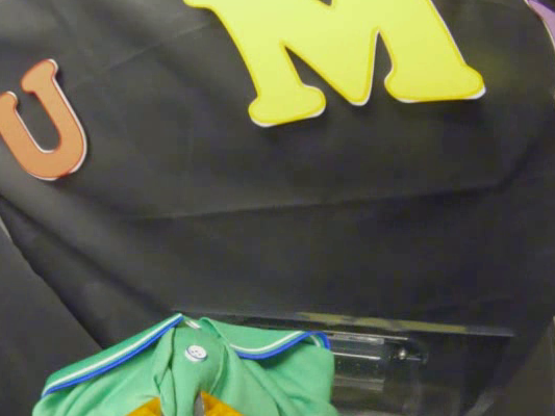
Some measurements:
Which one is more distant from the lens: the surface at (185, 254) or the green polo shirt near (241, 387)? The surface at (185, 254).
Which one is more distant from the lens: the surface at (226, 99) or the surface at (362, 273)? The surface at (362, 273).
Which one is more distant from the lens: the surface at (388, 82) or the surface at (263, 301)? The surface at (263, 301).
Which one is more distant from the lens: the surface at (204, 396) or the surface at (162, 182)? The surface at (162, 182).
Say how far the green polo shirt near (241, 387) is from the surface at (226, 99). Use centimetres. About 50.4 cm.
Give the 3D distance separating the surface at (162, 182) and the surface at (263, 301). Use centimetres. About 38.4 cm.
